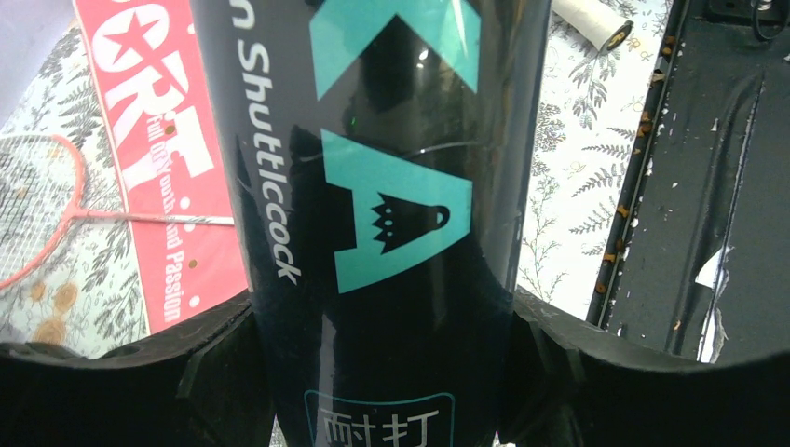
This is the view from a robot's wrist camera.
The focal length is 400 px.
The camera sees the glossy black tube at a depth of six centimetres.
